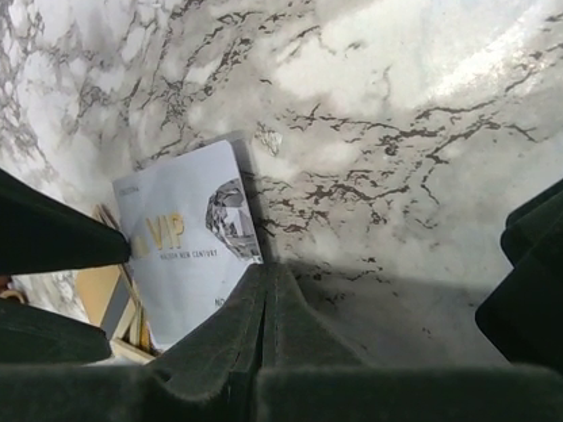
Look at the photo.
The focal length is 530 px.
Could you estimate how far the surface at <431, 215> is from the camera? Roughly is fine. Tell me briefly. Around 0.11 m.
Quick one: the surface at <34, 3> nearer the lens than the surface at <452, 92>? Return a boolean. false
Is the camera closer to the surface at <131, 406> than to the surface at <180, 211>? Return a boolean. true
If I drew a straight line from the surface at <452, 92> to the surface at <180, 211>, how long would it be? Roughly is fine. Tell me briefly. Around 0.11 m.
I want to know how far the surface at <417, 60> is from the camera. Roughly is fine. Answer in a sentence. That's 0.10 m.
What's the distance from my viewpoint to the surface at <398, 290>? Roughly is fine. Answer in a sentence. The surface at <398, 290> sits about 0.12 m away.
